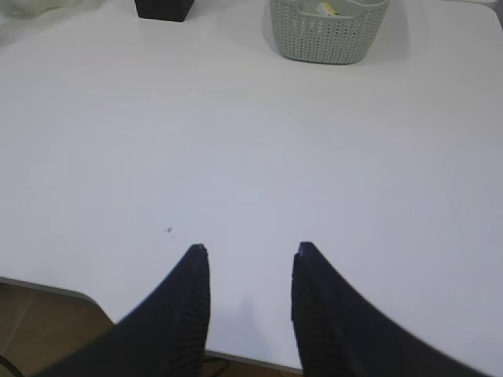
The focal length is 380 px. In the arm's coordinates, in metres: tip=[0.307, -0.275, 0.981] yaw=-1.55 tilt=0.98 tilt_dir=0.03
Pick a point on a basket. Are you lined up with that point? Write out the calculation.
Basket: pixel (329, 36)
Where the gripper would land if it went straight down: (247, 351)
Error right in the picture ≈ 0.107 m
Error up in the picture ≈ 0.361 m
Picture right, in the arm's axes = (cos(yaw), sin(yaw)) = (cos(-1.55), sin(-1.55)) = (0.021, -1.000)
Picture up, in the arm's axes = (-sin(yaw), cos(yaw)) = (1.000, 0.021)
Move = error right · picture right + error up · picture up = 0.107 · (0.021, -1.000) + 0.361 · (1.000, 0.021) = (0.363, -0.099) m
Goal = tip + move = (0.307, -0.275) + (0.363, -0.099) = (0.670, -0.374) m
Distance to move = √(0.363² + (-0.099)²) = 0.376 m
Lined up (within 0.02 m)? 0.376 ≥ 0.02, so no
